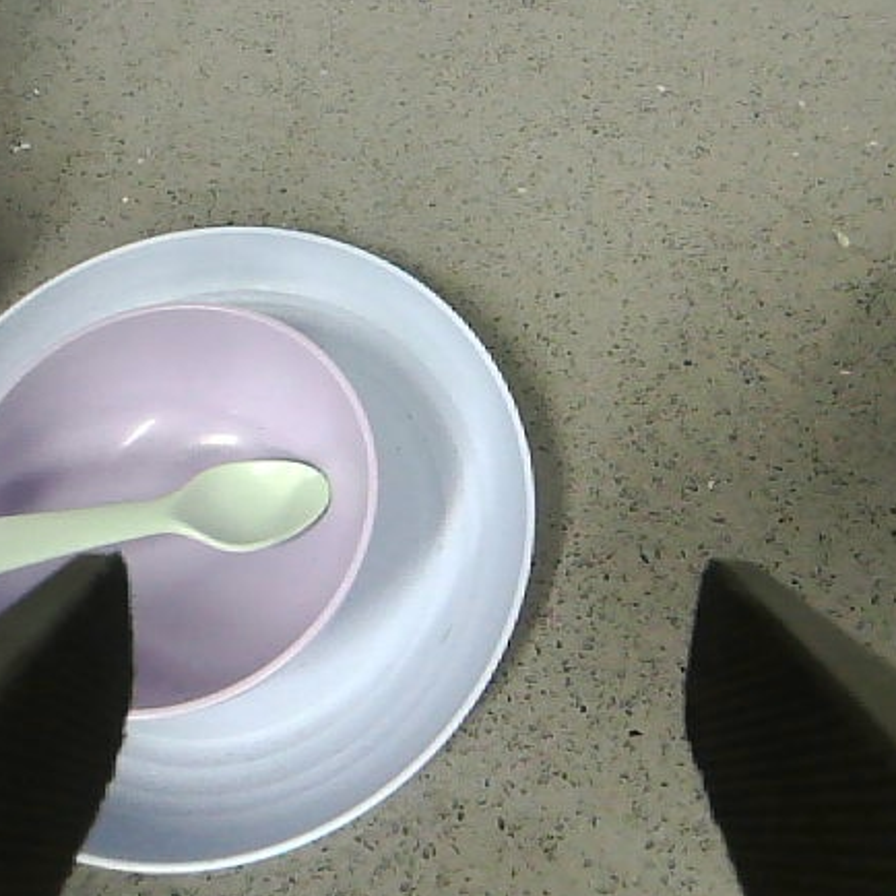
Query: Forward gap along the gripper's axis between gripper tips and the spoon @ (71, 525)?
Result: About 0.180 m.
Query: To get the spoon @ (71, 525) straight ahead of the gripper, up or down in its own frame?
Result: Down.
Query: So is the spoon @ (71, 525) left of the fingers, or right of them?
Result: Left.
